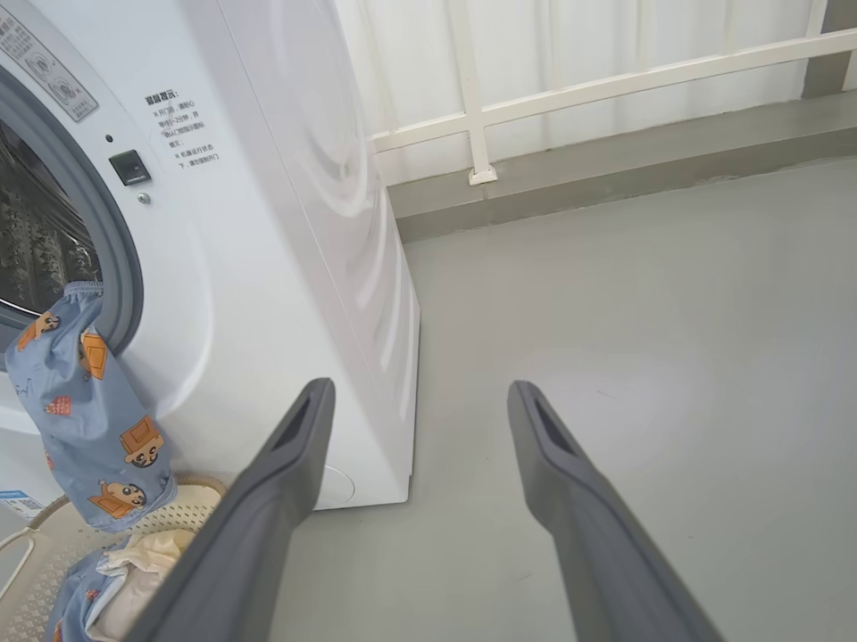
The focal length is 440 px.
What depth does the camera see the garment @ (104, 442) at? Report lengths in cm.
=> About 39.9 cm from the camera.
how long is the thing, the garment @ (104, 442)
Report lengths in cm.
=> Around 23.3 cm long.
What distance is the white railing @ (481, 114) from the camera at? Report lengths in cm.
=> I'd estimate 103.2 cm.
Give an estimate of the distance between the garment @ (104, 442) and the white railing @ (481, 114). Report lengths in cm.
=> approx 97.9 cm
